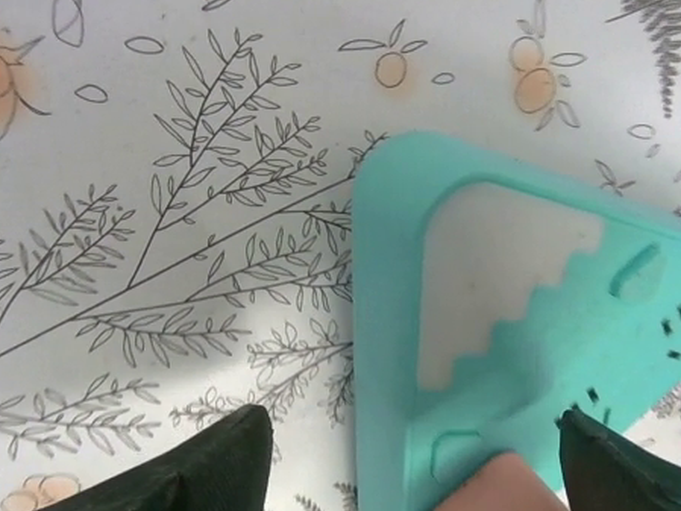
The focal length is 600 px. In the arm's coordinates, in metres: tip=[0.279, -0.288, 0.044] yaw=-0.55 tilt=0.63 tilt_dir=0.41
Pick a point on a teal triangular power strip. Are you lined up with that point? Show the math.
Teal triangular power strip: pixel (604, 310)
Where the gripper would land if lowered vertically: (413, 420)
Error right in the picture: about 0.051 m
Error up in the picture: about 0.024 m
Picture right, in the arm's axes = (cos(yaw), sin(yaw)) = (cos(-0.55), sin(-0.55)) = (0.853, -0.523)
Picture up, in the arm's axes = (-sin(yaw), cos(yaw)) = (0.523, 0.853)
Move = error right * picture right + error up * picture up = 0.051 * (0.853, -0.523) + 0.024 * (0.523, 0.853) = (0.056, -0.006) m
New position = tip + move = (0.279, -0.288) + (0.056, -0.006) = (0.335, -0.294) m
Length of the move = sqrt(0.056^2 + (-0.006)^2) = 0.056 m
Lined up (within 0.02 m)? 0.056 >= 0.02, so no
